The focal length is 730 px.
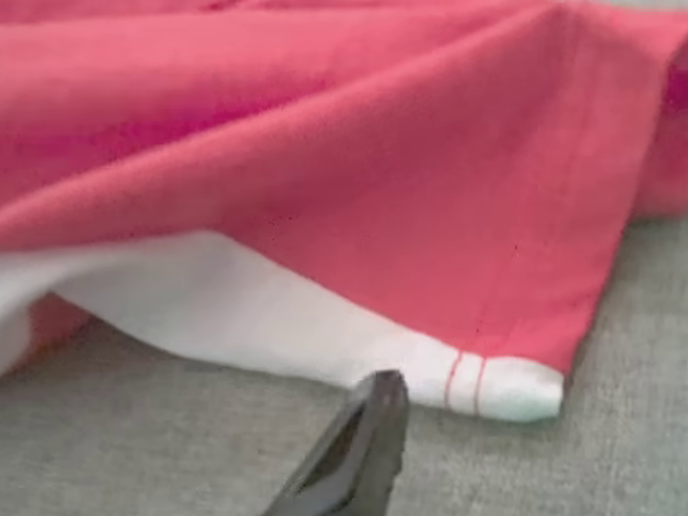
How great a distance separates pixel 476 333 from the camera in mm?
121

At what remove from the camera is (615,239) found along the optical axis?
4.67 inches

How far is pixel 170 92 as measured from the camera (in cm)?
15.3

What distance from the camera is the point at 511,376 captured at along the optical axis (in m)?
0.111

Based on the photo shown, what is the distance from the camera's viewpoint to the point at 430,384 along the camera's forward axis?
117 mm

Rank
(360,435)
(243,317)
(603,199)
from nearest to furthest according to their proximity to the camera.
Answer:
1. (360,435)
2. (603,199)
3. (243,317)

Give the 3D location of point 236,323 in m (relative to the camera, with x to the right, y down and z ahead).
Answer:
(-0.019, 0.012, 0.142)

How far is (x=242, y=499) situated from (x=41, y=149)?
0.078 meters

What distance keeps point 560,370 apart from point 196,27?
10.6 centimetres

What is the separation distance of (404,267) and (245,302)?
3.1 centimetres

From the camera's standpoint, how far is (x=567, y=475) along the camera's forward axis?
0.104 meters

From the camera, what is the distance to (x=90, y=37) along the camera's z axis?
6.71 inches

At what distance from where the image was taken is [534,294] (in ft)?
0.395

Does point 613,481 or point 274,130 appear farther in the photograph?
point 274,130

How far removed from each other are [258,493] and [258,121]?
62mm

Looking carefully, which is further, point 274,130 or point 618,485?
point 274,130

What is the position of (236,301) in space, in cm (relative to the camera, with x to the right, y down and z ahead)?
(-1.9, 0.8, 14.2)

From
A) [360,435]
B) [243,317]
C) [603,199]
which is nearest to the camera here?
[360,435]

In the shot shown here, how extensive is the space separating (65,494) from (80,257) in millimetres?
42

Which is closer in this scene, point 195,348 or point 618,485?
point 618,485

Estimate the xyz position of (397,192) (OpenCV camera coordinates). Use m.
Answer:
(0.010, -0.012, 0.133)

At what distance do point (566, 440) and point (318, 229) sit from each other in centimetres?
5.8

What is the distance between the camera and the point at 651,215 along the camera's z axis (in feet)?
0.432
